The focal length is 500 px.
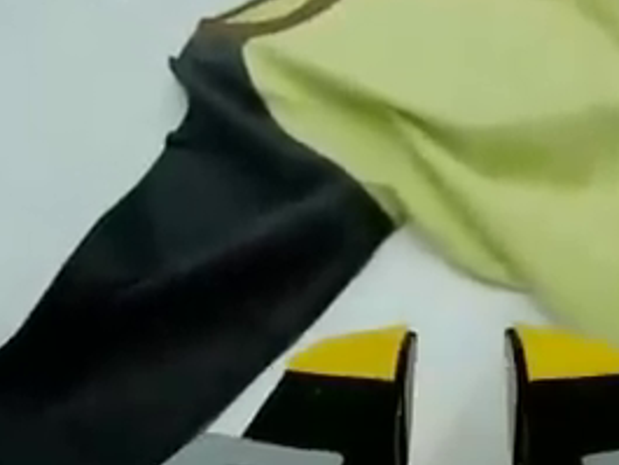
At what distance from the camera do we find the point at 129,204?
0.250 metres

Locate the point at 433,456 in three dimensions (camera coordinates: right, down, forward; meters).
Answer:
(0.038, 0.084, 0.166)

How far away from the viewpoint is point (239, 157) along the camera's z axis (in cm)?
25.4

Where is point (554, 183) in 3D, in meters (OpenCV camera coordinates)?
(0.115, -0.021, 0.214)

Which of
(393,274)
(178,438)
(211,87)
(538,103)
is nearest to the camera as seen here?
(178,438)

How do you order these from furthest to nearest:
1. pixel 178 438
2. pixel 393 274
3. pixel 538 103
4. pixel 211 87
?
pixel 211 87, pixel 538 103, pixel 393 274, pixel 178 438

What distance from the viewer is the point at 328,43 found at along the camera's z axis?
0.975 ft

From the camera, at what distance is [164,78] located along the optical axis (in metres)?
0.316

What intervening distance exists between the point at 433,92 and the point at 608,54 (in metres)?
0.122

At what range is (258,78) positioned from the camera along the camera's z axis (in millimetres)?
287

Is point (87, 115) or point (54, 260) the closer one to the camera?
point (54, 260)

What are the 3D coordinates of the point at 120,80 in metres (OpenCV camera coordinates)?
(-0.140, -0.095, 0.326)

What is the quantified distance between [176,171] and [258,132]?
0.164ft

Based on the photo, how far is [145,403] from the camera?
195mm

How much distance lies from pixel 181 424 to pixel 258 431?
0.127 m

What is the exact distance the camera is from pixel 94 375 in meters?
0.204

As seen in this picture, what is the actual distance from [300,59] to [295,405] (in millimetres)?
238

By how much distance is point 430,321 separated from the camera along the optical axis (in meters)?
0.195

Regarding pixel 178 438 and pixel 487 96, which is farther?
pixel 487 96

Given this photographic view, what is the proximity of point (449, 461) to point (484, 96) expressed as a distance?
0.186 m

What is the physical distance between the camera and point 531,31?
277 millimetres

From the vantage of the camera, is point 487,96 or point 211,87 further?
point 211,87

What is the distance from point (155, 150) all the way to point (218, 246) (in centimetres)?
9.1
